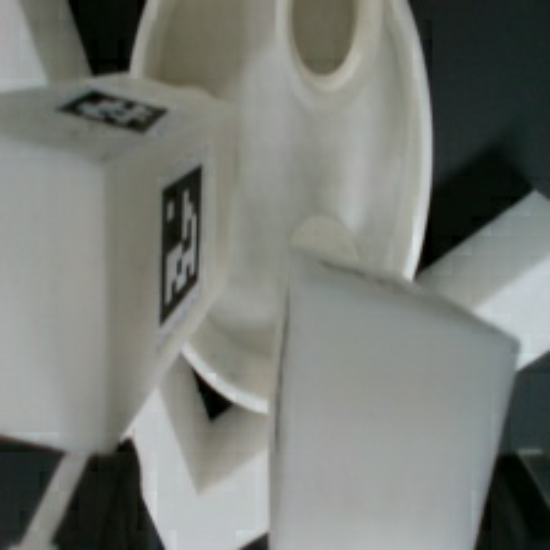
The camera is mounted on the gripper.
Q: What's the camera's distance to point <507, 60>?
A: 14.9 cm
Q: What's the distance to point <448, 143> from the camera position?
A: 15.6 cm
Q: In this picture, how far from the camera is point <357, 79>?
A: 12.5 cm
